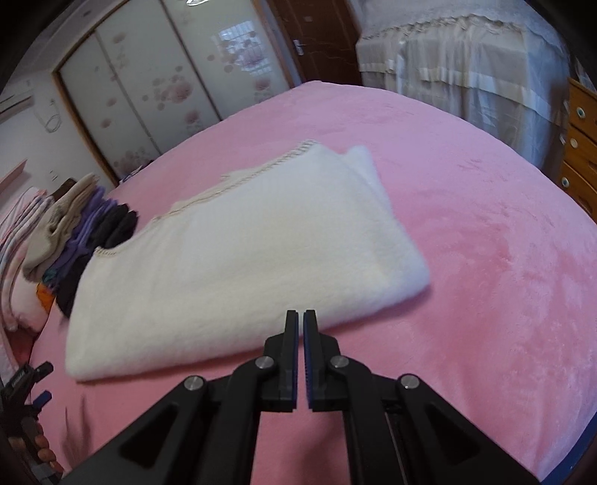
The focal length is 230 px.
<question>the depth at the spot at pixel (x=131, y=147)?</question>
<answer>It's roughly 167.9 centimeters from the lens.</answer>
<question>the depth at the spot at pixel (x=478, y=277)?</question>
<answer>It's roughly 14.7 centimeters from the lens.</answer>
<question>the depth at the spot at pixel (x=438, y=231)?</question>
<answer>It's roughly 18.9 centimeters from the lens.</answer>
<question>the depth at the spot at pixel (x=450, y=364)?</question>
<answer>It's roughly 11.6 centimeters from the lens.</answer>
<question>the depth at the spot at pixel (x=359, y=366)?</question>
<answer>It's roughly 7.4 centimeters from the lens.</answer>
<question>the depth at the spot at pixel (x=286, y=447)?</question>
<answer>It's roughly 11.0 centimeters from the lens.</answer>
<question>Say the depth of the spot at pixel (x=368, y=324).</question>
<answer>15.7 centimeters from the camera.</answer>
<question>Give an estimate of the distance between the spot at pixel (x=131, y=147) and the spot at pixel (x=450, y=364).</question>
<answer>The distance is about 269.9 centimeters.</answer>
